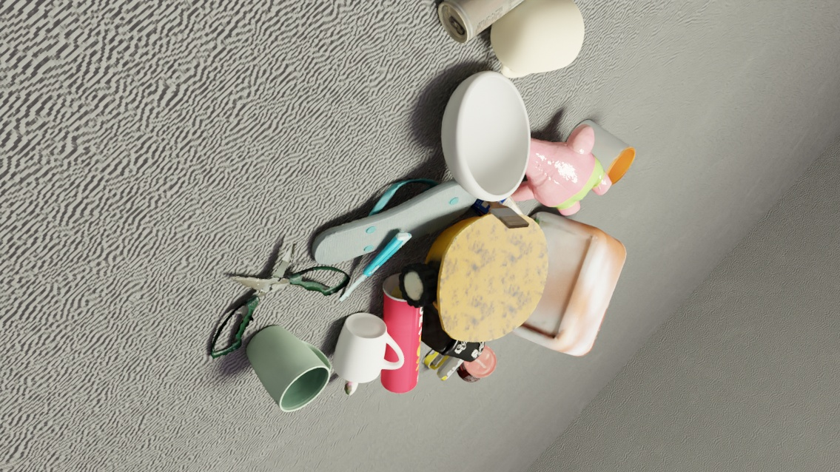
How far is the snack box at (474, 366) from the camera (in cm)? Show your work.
Edges: (460, 377), (494, 353)
Real span parallel to the image plane ~ 9.3 cm
Span in the image = sqrt((494 - 460)**2 + (377 - 353)**2) = 42 px
Focal length ~ 680 px
Distance = focal length * real span / span in the image = 680 * 9.3 / 42 = 150.6 cm
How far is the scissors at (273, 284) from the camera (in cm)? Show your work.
Edges: (208, 354), (348, 274)
Real span parallel to the image plane ~ 22.0 cm
Span in the image = sqrt((348 - 208)**2 + (354 - 274)**2) = 161 px
Distance = focal length * real span / span in the image = 680 * 22.0 / 161 = 92.9 cm
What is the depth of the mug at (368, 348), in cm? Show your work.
Edges: (332, 359), (404, 359)
Real span parallel to the image plane ~ 11.8 cm
Span in the image = 404 - 332 = 72 px
Distance = focal length * real span / span in the image = 680 * 11.8 / 72 = 111.4 cm
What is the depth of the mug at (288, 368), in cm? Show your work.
Edges: (261, 329), (314, 399)
Real span parallel to the image plane ~ 12.6 cm
Span in the image = sqrt((314 - 261)**2 + (399 - 329)**2) = 88 px
Distance = focal length * real span / span in the image = 680 * 12.6 / 88 = 97.4 cm
